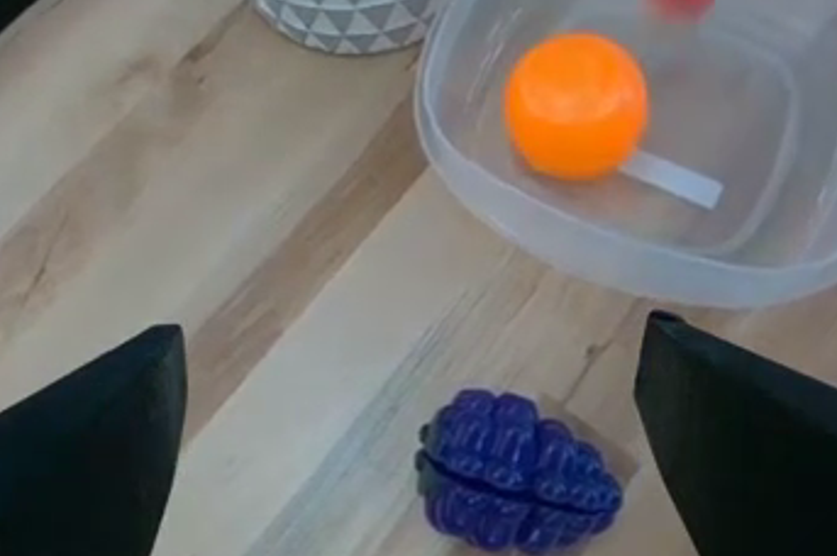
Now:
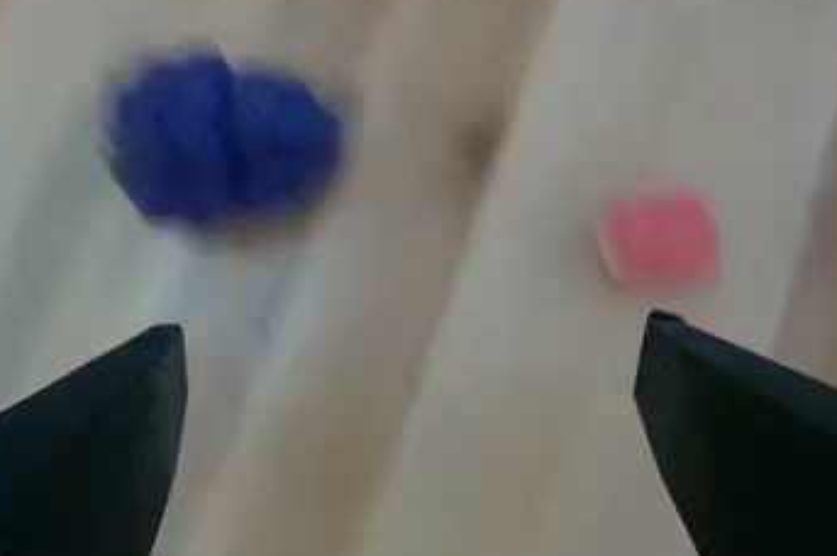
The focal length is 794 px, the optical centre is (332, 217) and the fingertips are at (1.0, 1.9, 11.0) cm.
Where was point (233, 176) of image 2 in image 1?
[526, 517]
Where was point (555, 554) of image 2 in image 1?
out of view
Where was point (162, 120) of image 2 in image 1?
[477, 443]
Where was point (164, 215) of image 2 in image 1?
[453, 532]
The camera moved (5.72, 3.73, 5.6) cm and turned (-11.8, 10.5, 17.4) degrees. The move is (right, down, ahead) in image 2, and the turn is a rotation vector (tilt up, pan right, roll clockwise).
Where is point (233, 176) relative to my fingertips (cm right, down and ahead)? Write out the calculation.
Match in image 1: (526, 517)
Lens distortion: small
With the camera's turn undone = (526, 517) rotated by (11.8, -10.5, -17.4) degrees = (423, 293)
Parallax in x = 423 - 233 = 190 px
Pixels from centre = 423 - 332 = 91 px
Depth = (focal length · move right - pixels from centre · move ahead) / parallax = (794 · 5.72 - 91 · 5.6) / 190 = (4541.68 - 509.6) / 190 = 4032.08 / 190 = 21.2 cm
Right of the camera = (x - centre x) · depth / focal length = (233 - 332) · 21.2 / 794 = -2.6 cm
Down from the camera = (y - centre y) · depth / focal length = (176 - 217) · 21.2 / 794 = -1.1 cm
Offset = (right, down, depth) - fingertips = (-2.6, -1.1, 21.2) - (1.0, 1.9, 11.0) = (-3.6, -3.0, 10.2) cm
If I closed now, would that point be between the fingertips? no
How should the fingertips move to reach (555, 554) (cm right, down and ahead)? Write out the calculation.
Match in image 1: out of view, so can't triangulate
Estimated depth ≈ 21.3 cm
Right of the camera = (x - centre x) · depth / focal length = (555 - 332) · 21.3 / 794 = 6.0 cm
Down from the camera = (y - centre y) · depth / focal length = (554 - 217) · 21.3 / 794 = 9.0 cm
Offset = (right, down, depth) - fingertips = (6.0, 9.0, 21.3) - (1.0, 1.9, 11.0) = (5.0, 7.1, 10.3) cm
If I closed now, would that point be between the fingertips? no
